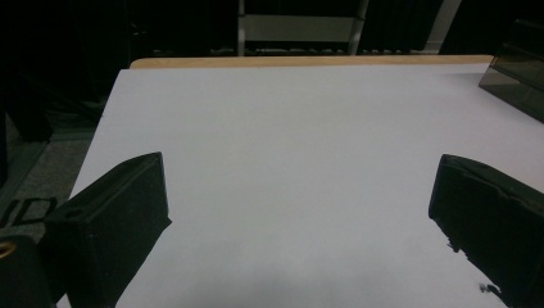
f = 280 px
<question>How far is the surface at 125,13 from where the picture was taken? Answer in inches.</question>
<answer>44</answer>
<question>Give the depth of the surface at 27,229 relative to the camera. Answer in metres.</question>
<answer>0.93</answer>
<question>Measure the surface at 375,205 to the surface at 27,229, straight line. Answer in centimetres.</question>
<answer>116</answer>
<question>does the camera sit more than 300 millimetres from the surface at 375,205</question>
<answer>no</answer>
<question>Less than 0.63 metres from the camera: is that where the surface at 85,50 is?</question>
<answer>no</answer>
